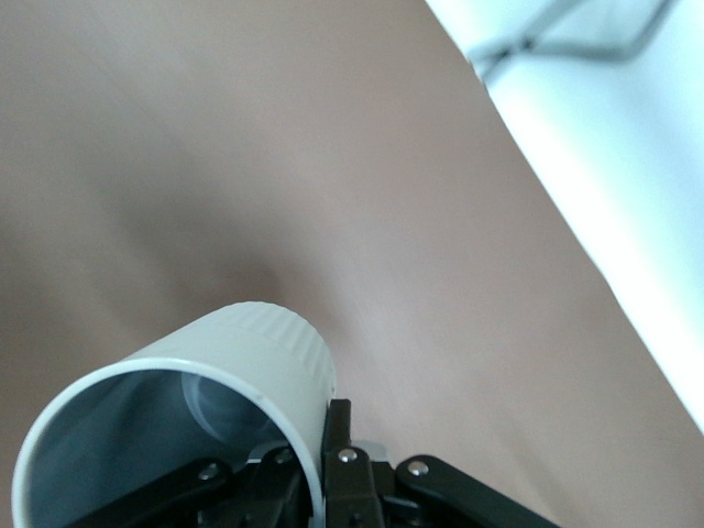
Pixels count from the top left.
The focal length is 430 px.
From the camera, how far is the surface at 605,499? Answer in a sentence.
I'd estimate 319 mm.
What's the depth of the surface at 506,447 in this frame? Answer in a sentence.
It's 311 mm away.
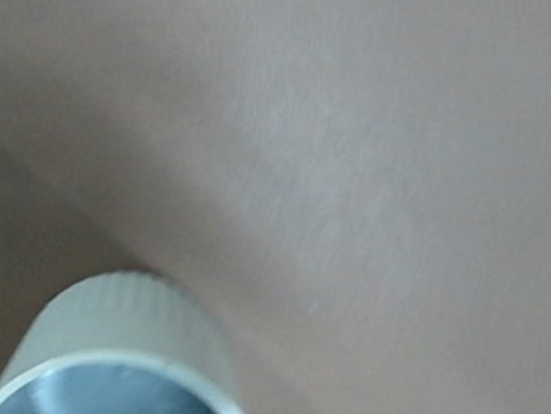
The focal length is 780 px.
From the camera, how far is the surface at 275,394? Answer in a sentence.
I'd estimate 296 mm.
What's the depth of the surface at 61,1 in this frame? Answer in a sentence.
It's 260 mm away.
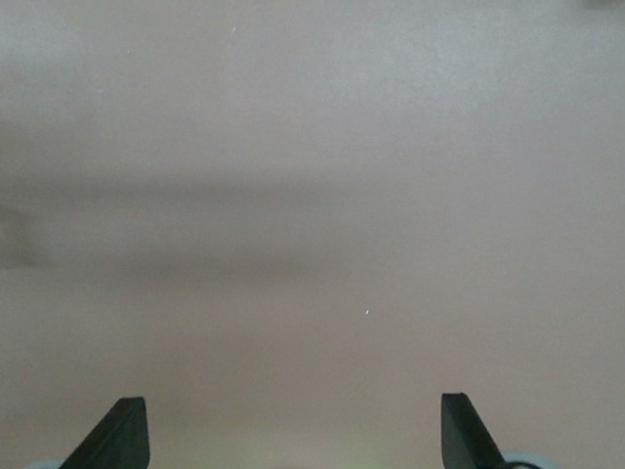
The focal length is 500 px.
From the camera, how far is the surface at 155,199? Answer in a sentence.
I'd estimate 662 mm.
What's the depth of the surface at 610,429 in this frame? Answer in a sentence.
It's 696 mm away.
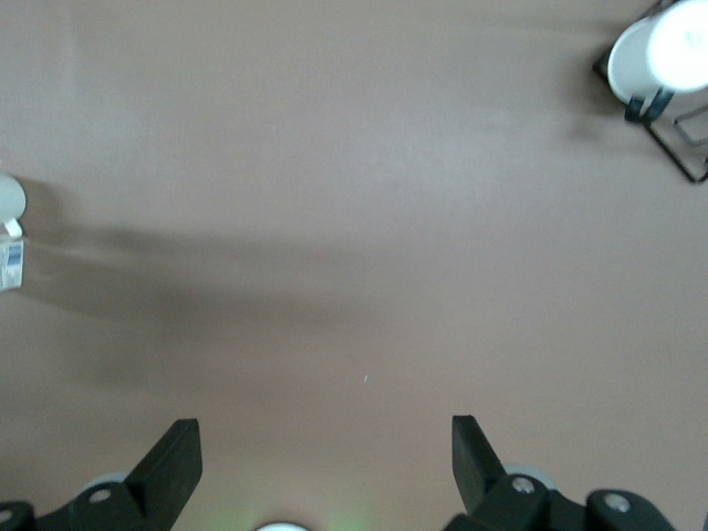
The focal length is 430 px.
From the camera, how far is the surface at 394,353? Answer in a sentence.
I'd estimate 661 mm.
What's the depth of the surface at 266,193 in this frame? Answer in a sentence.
It's 625 mm away.
